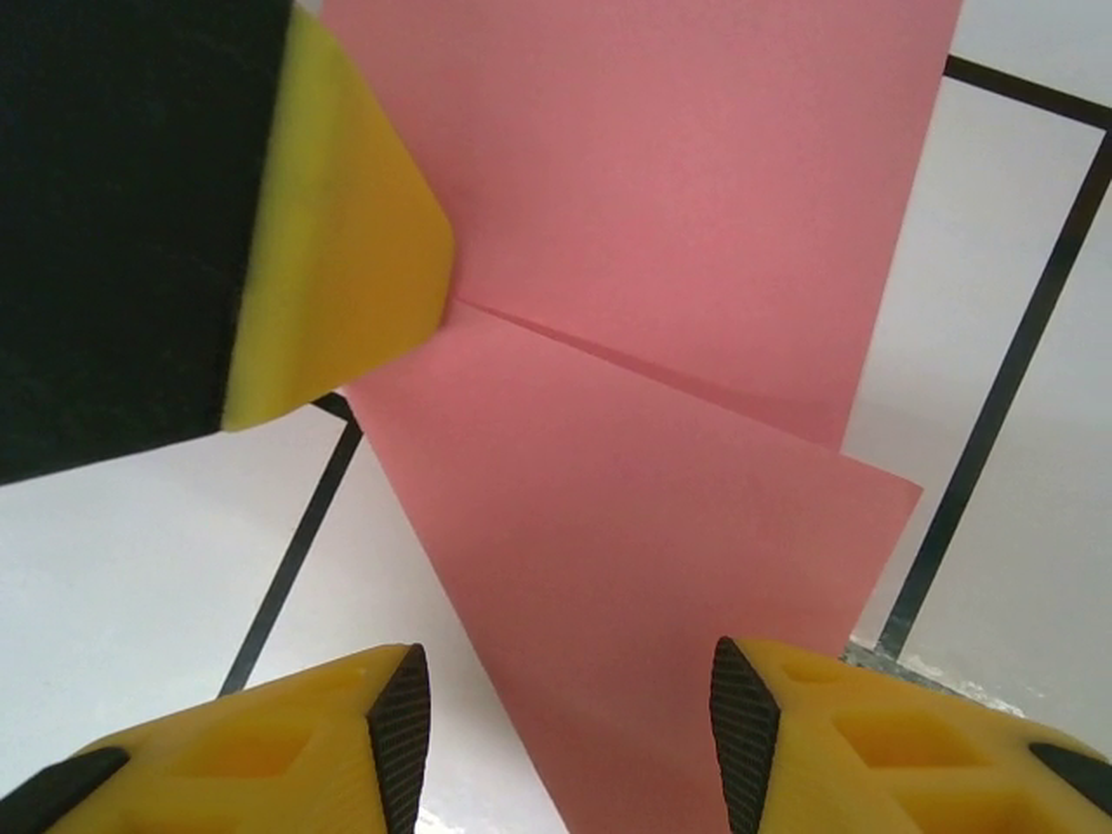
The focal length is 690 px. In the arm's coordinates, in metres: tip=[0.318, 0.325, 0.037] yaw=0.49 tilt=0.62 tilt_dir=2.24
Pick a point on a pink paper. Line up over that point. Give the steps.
Pink paper: pixel (612, 522)
Where the gripper would land: (588, 644)
Gap right in the image ≈ 0.005 m
Gap up in the image ≈ 0.021 m
Image right, in the arm's axes = (cos(yaw), sin(yaw)) = (cos(0.49), sin(0.49)) = (0.882, 0.471)
Image up, in the arm's axes = (-sin(yaw), cos(yaw)) = (-0.471, 0.882)
Move = gap right * image right + gap up * image up = 0.005 * (0.882, 0.471) + 0.021 * (-0.471, 0.882) = (-0.005, 0.021) m
New position = tip + move = (0.318, 0.325) + (-0.005, 0.021) = (0.313, 0.346) m
Length of the move = sqrt((-0.005)^2 + 0.021^2) = 0.022 m
Lined up already (within 0.02 m)? 0.022 >= 0.02, so no
